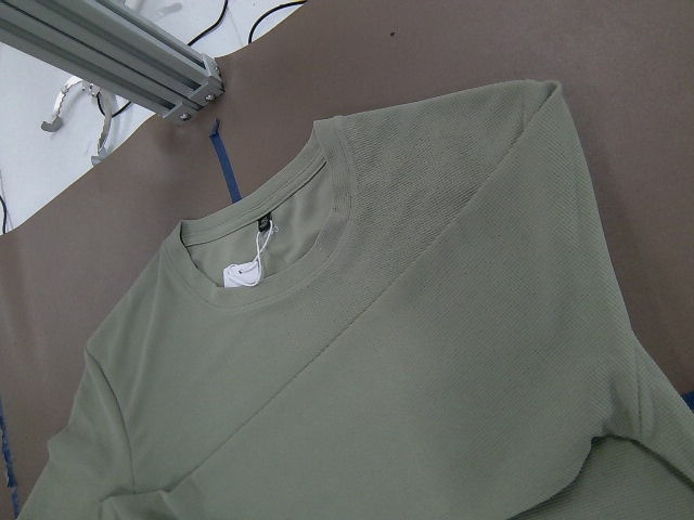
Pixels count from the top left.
- the point at 75,374 observed depth (centimeters): 52.9
- measured depth of the point at 200,119 (centimeters): 48.1
- the point at 603,280 distance to camera (centimeters): 30.8
- farther-by the point at 293,189 vs the point at 578,273 (centimeters): 11.2
- the point at 413,257 distance from viewpoint (centimeters): 37.4
- the point at 421,69 distance from viewpoint (centimeters): 38.8
